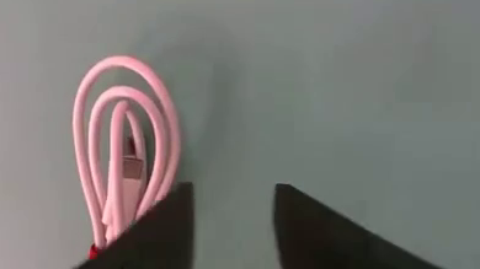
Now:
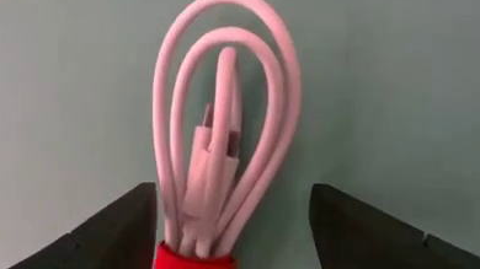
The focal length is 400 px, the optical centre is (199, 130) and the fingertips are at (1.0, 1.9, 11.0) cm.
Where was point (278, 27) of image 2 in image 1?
[157, 85]
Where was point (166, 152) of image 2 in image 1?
[88, 181]
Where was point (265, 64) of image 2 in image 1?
[149, 113]
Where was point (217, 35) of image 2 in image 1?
[113, 92]
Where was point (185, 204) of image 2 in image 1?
[104, 217]
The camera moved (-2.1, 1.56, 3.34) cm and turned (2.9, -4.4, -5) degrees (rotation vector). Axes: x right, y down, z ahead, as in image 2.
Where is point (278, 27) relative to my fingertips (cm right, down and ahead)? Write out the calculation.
Same point in image 1: (157, 85)
Lens distortion: small
Without the rotation = (157, 85) rotated by (-2.9, 4.4, 5) degrees = (191, 103)
Disparity in x = 191 - 278 = -87 px
Pixels from centre = 191 - 199 = -8 px
Depth = (focal length * move right - pixels from centre * move ahead) / disparity = (400 * (-2.1) - (-8) * 3.34) / (-87) = (-840 - (-26.72)) / (-87) = -813.28 / (-87) = 9.3 cm
Right of the camera = (x - centre x) * depth / focal length = (278 - 199) * 9.3 / 400 = 1.8 cm
Down from the camera = (y - centre y) * depth / focal length = (27 - 130) * 9.3 / 400 = -2.4 cm
From the fingertips = (right, down, depth) - fingertips = (1.8, -2.4, 9.3) - (1.0, 1.9, 11.0) = (0.8, -4.3, -1.7) cm
Between the fingers? no
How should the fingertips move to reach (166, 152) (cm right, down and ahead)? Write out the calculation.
Same point in image 1: (88, 181)
Lens distortion: small
Without the rotation = (88, 181) rotated by (-2.9, 4.4, 5) degrees = (115, 192)
Disparity in x = 115 - 166 = -51 px
Pixels from centre = 115 - 199 = -84 px
Depth = (focal length * move right - pixels from centre * move ahead) / disparity = (400 * (-2.1) - (-84) * 3.34) / (-51) = (-840 - (-280.56)) / (-51) = -559.44 / (-51) = 11.0 cm
Right of the camera = (x - centre x) * depth / focal length = (166 - 199) * 11.0 / 400 = -0.9 cm
Down from the camera = (y - centre y) * depth / focal length = (152 - 130) * 11.0 / 400 = 0.6 cm
From the fingertips = (right, down, depth) - fingertips = (-0.9, 0.6, 11.0) - (1.0, 1.9, 11.0) = (-1.9, -1.3, 0.0) cm
Between the fingers? maybe
